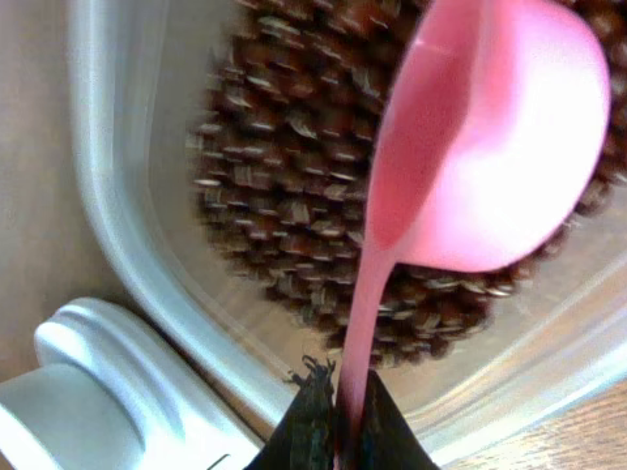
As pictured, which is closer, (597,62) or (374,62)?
(597,62)

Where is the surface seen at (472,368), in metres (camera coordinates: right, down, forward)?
(0.063, 0.053, 0.163)

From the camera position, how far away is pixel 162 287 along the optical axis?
130mm

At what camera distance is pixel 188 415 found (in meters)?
0.280

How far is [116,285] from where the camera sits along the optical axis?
1.012 feet

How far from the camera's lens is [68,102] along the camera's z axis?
244 mm

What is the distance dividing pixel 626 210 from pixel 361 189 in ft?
0.253

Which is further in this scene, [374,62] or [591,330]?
[591,330]

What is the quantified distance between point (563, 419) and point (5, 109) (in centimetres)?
35.5

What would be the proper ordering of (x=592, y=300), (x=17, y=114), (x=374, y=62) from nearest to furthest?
(x=374, y=62), (x=592, y=300), (x=17, y=114)

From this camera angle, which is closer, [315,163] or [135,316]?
[315,163]

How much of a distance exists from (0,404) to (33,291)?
0.174 meters

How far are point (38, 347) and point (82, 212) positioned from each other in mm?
118

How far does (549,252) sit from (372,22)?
0.203 ft

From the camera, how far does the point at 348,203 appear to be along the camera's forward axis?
0.103 meters

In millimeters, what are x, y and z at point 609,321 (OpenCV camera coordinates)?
(94, 27, 126)

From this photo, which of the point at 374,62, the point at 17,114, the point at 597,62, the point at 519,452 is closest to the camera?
the point at 597,62

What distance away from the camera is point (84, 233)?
300 mm

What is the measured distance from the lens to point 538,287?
13.3cm

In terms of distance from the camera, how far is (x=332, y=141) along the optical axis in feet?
0.326

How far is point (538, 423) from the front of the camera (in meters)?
0.158

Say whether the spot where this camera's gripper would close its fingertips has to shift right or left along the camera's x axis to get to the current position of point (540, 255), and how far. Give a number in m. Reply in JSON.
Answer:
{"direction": "right", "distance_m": 0.042}

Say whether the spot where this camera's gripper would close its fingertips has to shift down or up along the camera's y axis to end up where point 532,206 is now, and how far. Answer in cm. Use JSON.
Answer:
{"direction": "up", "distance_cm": 4.0}

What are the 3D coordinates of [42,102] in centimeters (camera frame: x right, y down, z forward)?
(-15.7, -7.7, 25.9)

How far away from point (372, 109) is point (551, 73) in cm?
3.7

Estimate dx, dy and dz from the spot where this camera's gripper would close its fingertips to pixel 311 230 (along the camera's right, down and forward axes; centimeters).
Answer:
(-0.8, -3.6, 1.5)

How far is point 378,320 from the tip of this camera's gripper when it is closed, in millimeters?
23
